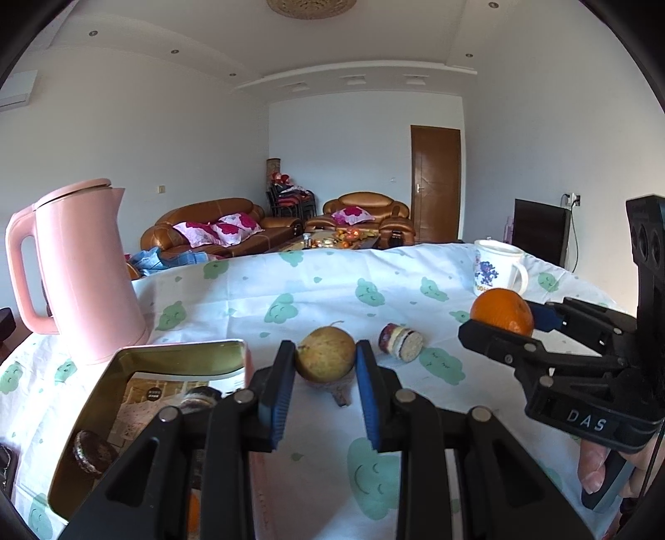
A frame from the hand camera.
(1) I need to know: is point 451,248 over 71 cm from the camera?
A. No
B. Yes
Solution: A.
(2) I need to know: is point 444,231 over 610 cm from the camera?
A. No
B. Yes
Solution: A.
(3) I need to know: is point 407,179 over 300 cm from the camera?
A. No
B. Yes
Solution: B.
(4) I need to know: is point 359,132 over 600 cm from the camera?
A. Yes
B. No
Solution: B.
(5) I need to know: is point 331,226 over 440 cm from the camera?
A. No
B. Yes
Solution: A.
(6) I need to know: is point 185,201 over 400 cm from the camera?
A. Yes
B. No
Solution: B.
